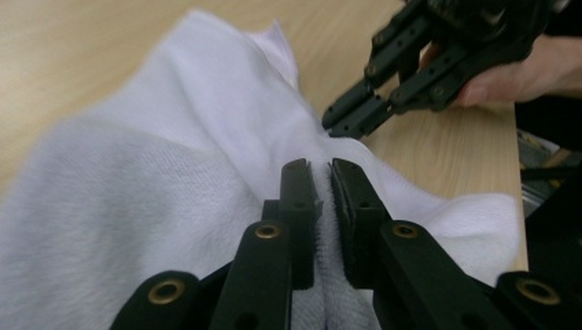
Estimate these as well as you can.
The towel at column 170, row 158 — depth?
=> About 16.2 cm.
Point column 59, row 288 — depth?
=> About 10.2 cm.
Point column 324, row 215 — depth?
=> About 9.5 cm.
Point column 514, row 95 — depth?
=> About 20.5 cm.
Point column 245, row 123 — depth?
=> About 18.0 cm.
